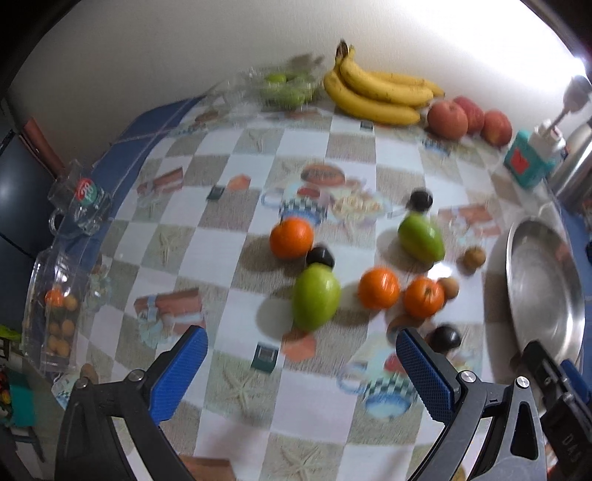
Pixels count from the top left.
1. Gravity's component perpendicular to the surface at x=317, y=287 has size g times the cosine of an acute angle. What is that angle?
5°
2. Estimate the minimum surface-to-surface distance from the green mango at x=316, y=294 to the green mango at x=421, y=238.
3.1 inches
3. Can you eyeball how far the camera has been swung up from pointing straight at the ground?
29°
